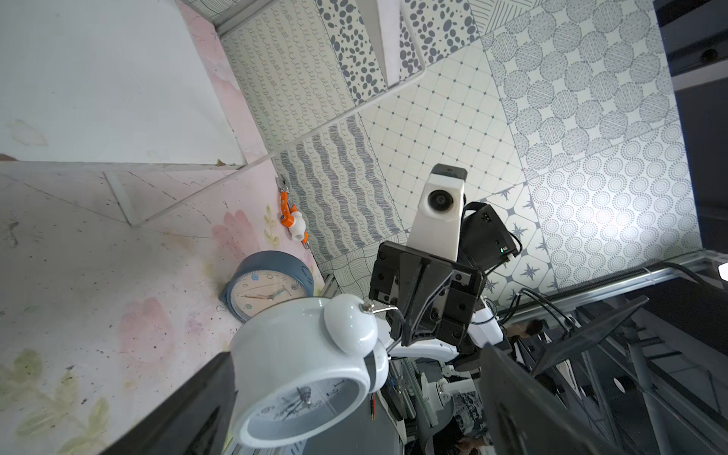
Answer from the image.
- end effector to the blue clock at (271,278) axial: 232 mm
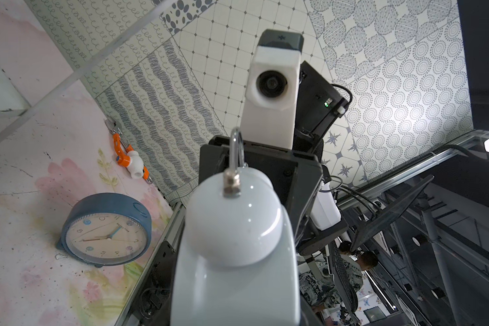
- end effector to the blue clock at (106,229) axial: 212 mm
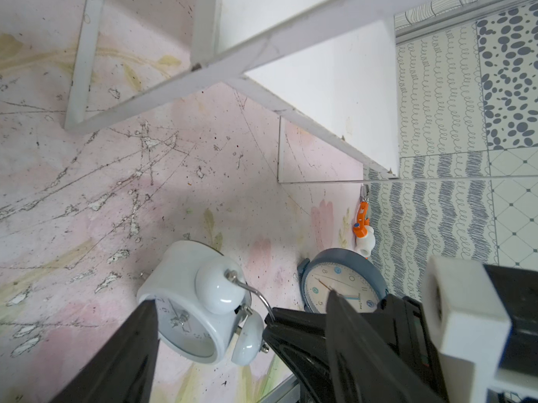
- end effector to the round blue plastic clock at (339,270) axial: 217 mm
